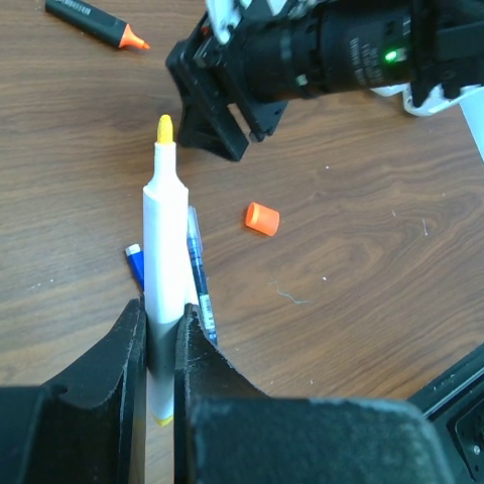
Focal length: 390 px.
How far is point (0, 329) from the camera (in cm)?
28.4
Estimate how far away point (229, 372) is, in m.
0.08
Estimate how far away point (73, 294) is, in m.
0.31
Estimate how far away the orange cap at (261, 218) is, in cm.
40.2
